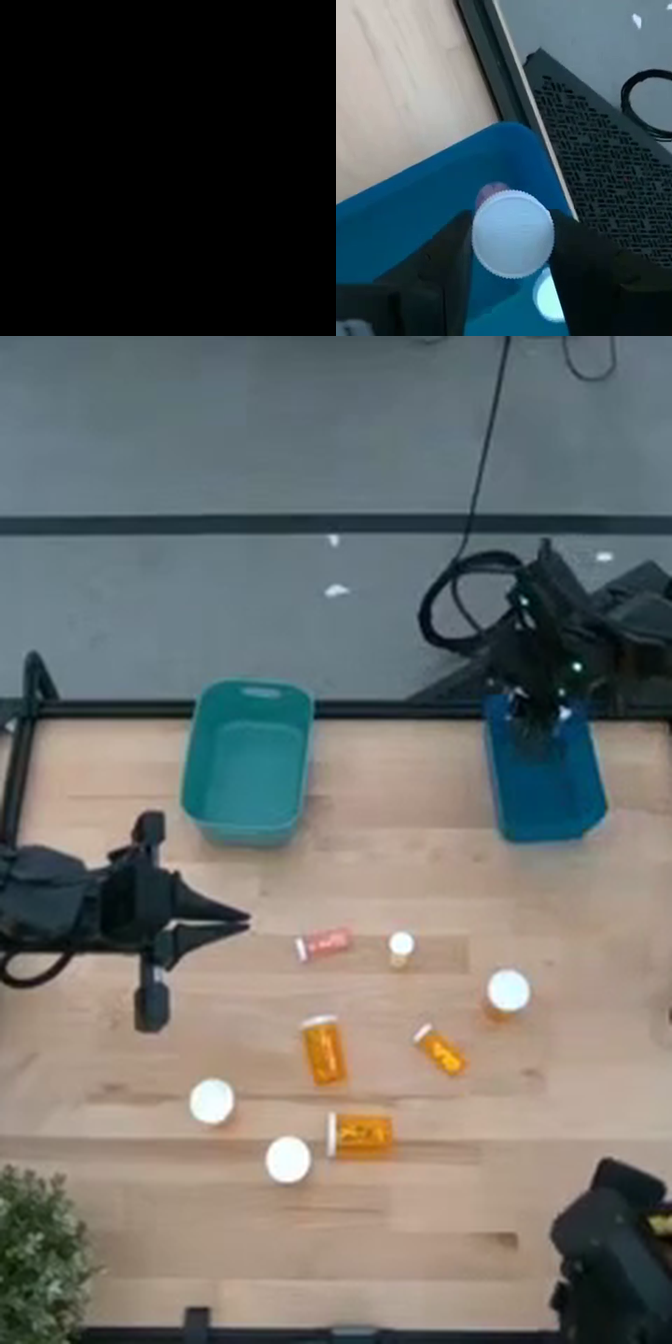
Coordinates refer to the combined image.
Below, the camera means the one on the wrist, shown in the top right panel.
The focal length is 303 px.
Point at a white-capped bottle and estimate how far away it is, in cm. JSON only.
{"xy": [513, 234], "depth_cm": 9.3}
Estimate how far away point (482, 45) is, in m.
0.197
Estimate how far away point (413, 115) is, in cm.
20.4
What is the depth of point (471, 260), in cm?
9.4
